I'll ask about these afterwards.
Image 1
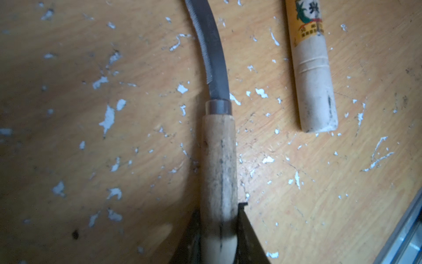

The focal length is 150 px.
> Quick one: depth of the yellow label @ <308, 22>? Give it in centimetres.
10.9
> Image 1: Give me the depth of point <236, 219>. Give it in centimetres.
8.4
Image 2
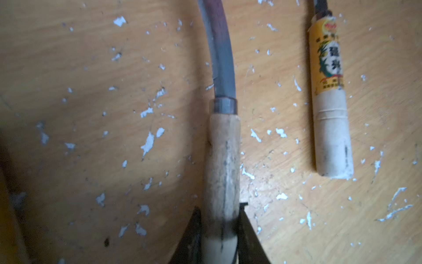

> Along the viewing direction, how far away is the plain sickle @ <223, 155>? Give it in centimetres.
7.9
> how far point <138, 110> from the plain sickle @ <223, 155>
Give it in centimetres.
6.6
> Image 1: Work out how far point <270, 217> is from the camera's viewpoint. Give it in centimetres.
11.4
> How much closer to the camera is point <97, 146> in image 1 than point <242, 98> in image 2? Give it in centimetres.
3.8
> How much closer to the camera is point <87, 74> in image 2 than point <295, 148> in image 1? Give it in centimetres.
3.1
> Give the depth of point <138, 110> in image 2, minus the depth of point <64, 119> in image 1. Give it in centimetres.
2.1
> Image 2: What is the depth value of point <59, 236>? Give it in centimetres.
8.4
